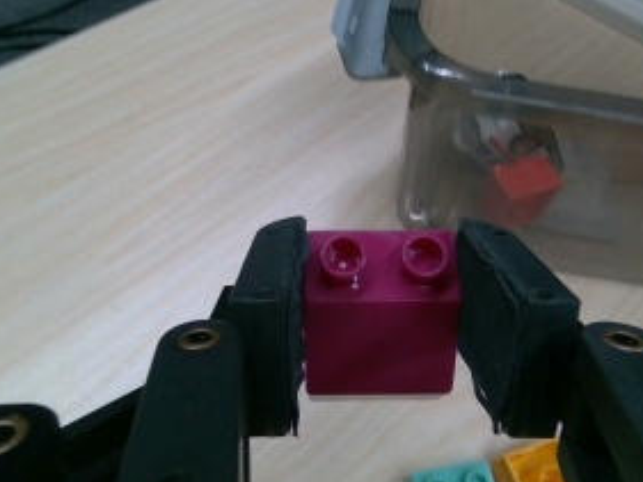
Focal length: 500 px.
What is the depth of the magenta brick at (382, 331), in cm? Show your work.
Physical size ≈ 3.6 cm
Endpoints: (382, 231), (382, 394)
Size in the image = 394 - 231 = 163 px
Distance = focal length × physical size / size in the image = 500 × 3.6 / 163 = 11.0 cm
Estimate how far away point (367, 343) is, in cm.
10.2
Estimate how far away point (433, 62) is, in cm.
15.3
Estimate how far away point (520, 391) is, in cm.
7.8
